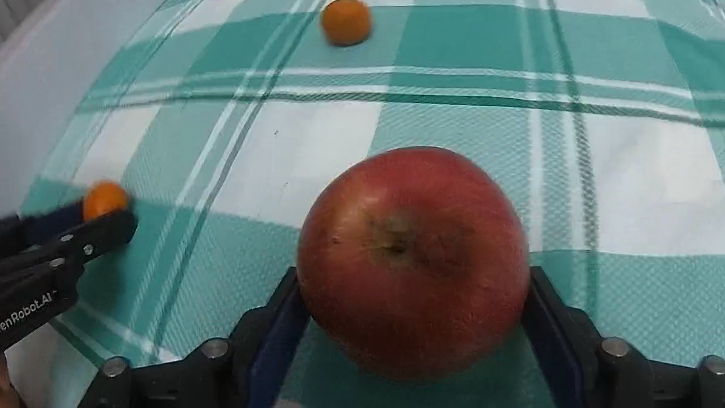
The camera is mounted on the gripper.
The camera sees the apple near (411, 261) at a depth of 3.3 in.
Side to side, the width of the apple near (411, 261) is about 2.3 in.
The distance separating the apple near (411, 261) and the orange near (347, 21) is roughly 6.8 in.
